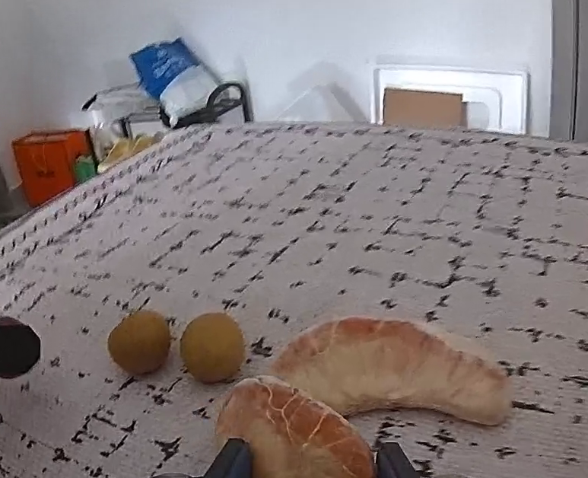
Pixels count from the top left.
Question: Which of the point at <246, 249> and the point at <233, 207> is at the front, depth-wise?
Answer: the point at <246, 249>

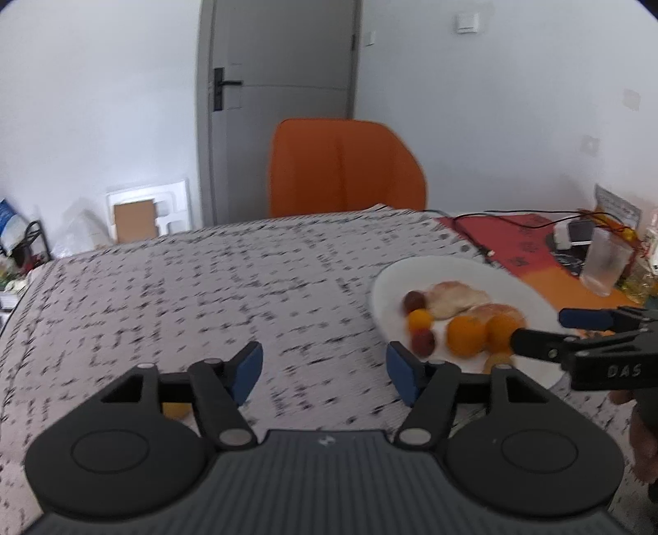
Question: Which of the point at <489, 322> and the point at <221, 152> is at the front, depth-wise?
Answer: the point at <489, 322>

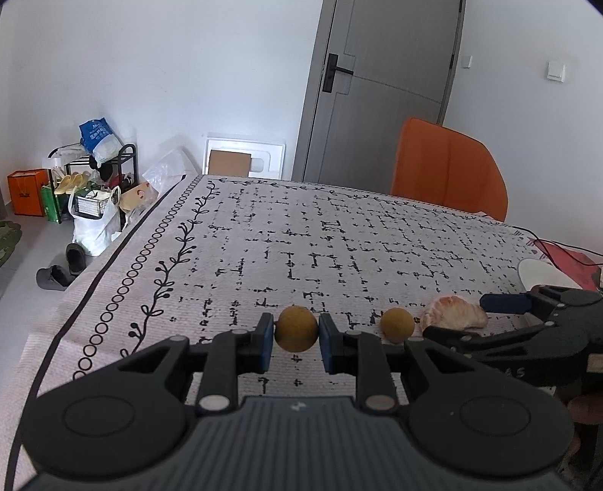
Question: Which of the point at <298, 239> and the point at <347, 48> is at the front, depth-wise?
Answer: the point at <298, 239>

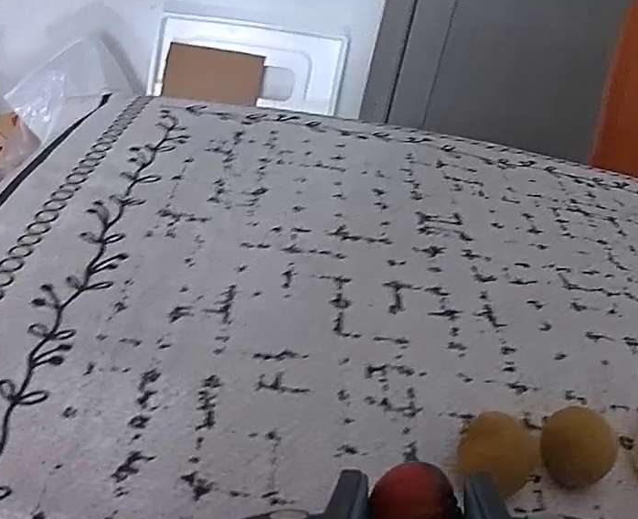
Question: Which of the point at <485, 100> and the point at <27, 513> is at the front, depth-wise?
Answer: the point at <27, 513>

